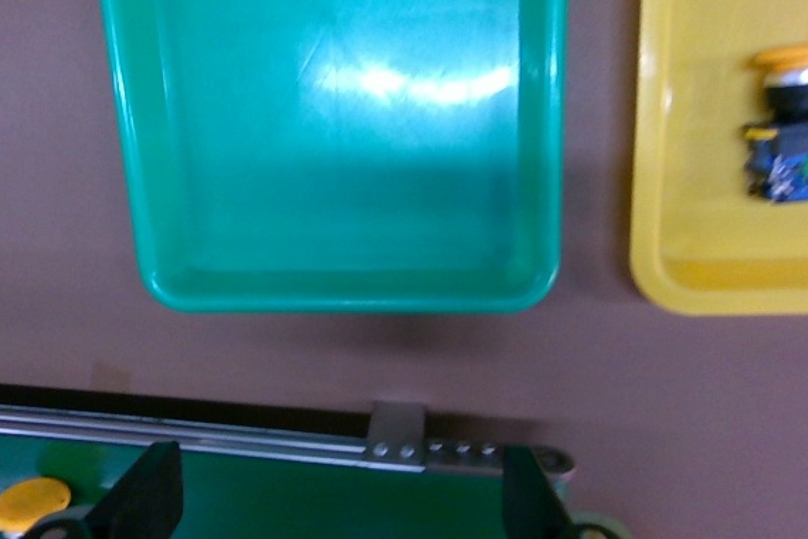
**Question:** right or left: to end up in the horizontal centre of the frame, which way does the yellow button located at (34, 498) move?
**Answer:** right

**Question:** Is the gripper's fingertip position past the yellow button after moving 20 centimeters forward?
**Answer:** yes

